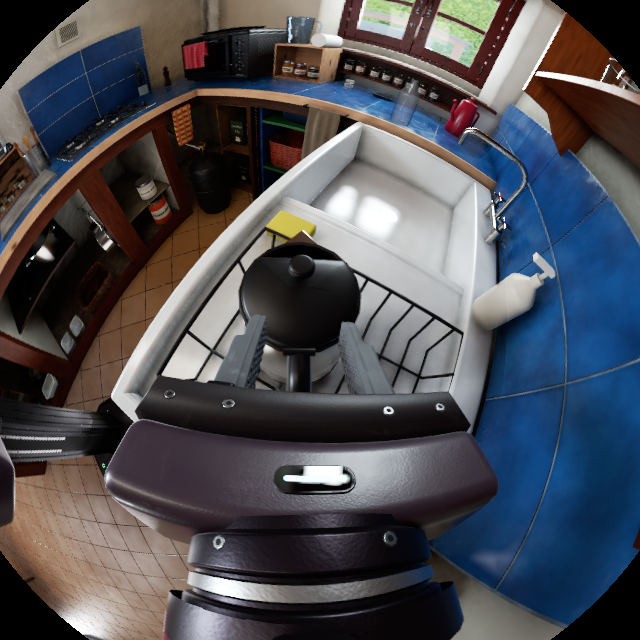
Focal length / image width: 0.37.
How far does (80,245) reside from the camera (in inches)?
47.71

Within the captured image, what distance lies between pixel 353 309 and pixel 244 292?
0.10 m

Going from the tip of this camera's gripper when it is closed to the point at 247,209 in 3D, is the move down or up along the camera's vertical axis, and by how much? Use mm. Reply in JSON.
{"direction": "up", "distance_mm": 255}

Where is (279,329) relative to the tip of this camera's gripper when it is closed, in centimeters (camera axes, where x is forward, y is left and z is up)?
(4.0, 2.3, 0.0)

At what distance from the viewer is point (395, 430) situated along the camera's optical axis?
63 millimetres

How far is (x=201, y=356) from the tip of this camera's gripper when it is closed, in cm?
30.5

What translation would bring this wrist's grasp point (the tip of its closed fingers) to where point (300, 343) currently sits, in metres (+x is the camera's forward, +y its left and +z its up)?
(0.040, 0.005, -0.012)

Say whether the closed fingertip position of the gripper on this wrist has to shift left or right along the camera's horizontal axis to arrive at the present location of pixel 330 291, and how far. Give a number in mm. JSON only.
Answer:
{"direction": "right", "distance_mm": 21}

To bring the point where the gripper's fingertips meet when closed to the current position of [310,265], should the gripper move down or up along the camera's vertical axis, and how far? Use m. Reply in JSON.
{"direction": "up", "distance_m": 0.055}

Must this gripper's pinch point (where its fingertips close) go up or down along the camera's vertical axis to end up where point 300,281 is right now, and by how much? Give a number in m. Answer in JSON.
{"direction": "up", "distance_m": 0.044}

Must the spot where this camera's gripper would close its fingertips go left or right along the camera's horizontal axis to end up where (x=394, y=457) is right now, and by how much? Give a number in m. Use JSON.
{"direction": "right", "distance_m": 0.031}

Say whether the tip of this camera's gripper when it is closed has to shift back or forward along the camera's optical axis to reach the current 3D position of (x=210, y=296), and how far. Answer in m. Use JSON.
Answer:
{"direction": "forward", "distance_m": 0.169}

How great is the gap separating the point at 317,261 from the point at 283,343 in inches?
3.48

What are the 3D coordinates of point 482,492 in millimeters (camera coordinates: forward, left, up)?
(41, -44, -47)

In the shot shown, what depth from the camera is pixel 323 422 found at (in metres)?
0.07

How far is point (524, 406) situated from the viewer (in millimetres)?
274

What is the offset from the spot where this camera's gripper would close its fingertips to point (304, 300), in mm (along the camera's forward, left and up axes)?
(48, 2, 25)

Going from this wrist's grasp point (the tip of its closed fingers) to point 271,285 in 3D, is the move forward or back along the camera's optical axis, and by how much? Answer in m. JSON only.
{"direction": "forward", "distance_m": 0.050}

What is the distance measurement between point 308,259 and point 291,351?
0.08 m

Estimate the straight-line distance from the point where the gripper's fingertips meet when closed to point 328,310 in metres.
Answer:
0.06
